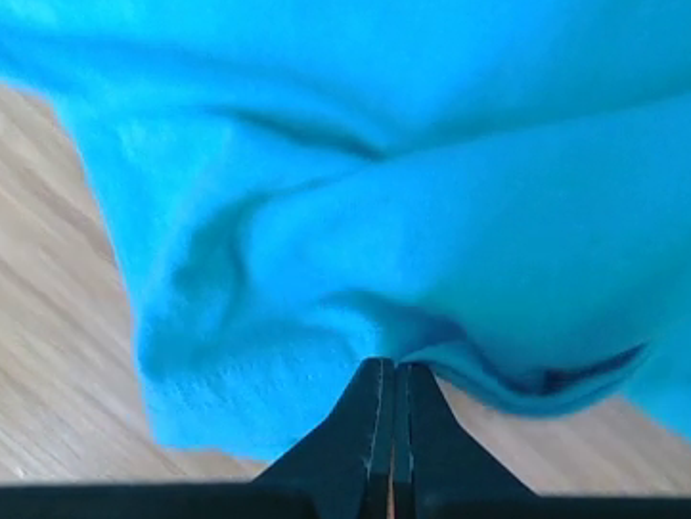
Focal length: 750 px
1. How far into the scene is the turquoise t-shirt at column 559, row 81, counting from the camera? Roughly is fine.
about 0.14 m
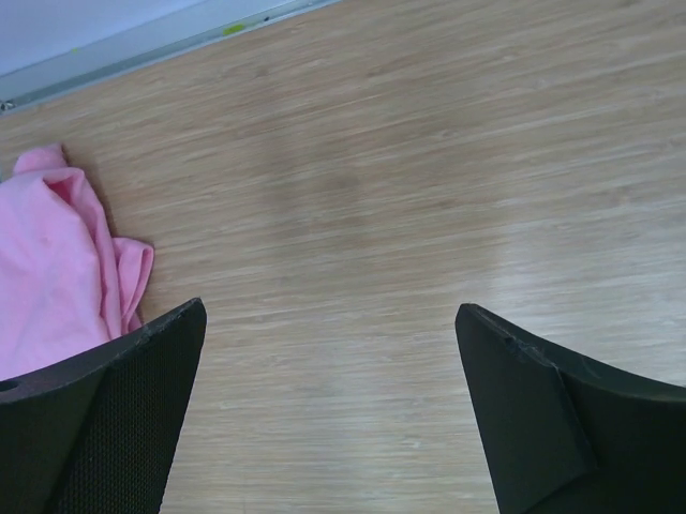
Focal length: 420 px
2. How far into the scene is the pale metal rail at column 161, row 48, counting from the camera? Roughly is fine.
about 0.33 m
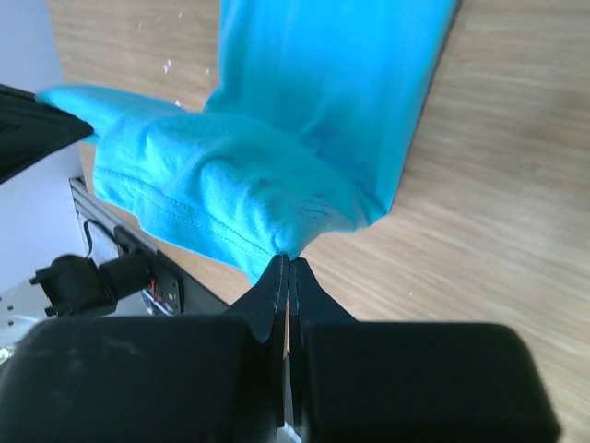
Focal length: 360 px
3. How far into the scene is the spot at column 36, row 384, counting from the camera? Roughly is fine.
about 0.03 m
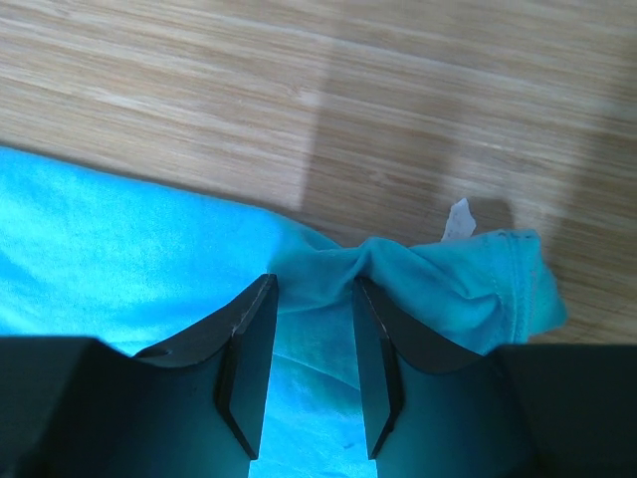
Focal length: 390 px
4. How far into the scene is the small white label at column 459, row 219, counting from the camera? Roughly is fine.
about 0.14 m
